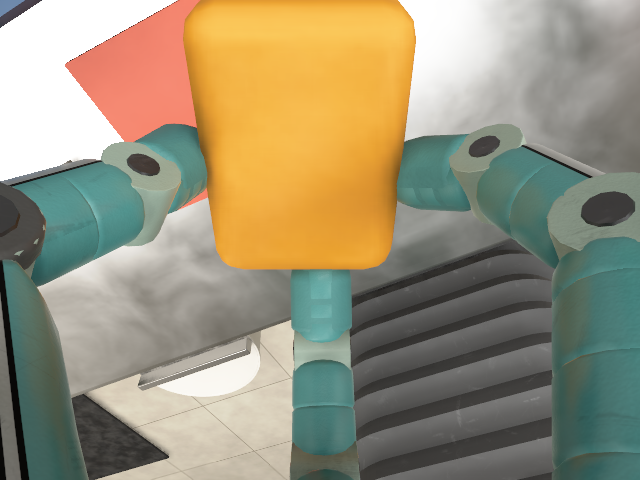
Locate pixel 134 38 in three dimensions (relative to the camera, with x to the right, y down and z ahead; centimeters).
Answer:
(-8.7, -9.4, 22.2)

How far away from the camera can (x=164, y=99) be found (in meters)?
0.241

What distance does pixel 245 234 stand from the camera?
12.2 centimetres

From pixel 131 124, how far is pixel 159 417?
1.958 m

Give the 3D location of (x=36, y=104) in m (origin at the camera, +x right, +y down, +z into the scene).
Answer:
(-0.147, -0.070, 0.246)

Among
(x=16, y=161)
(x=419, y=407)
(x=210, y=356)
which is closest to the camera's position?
(x=16, y=161)

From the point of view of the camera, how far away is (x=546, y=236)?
0.266ft

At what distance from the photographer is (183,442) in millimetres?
2072

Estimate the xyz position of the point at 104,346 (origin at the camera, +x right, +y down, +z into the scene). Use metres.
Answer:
(-0.166, 0.082, 0.364)

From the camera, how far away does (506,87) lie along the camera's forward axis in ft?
0.803

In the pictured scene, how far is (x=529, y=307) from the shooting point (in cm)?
49.4

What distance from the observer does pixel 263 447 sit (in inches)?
83.02

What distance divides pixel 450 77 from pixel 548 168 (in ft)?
0.562

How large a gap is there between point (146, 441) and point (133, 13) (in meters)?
2.159

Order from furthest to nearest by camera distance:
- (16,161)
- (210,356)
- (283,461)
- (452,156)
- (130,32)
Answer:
1. (283,461)
2. (210,356)
3. (16,161)
4. (130,32)
5. (452,156)

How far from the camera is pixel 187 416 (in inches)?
76.72

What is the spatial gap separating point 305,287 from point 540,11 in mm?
184

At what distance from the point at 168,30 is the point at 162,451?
2.233 metres

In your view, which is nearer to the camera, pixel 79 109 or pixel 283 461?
pixel 79 109

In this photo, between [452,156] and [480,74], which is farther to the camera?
[480,74]

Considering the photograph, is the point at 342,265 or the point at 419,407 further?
the point at 419,407

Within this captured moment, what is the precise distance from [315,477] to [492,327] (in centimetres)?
42.1

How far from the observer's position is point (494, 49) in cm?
23.3
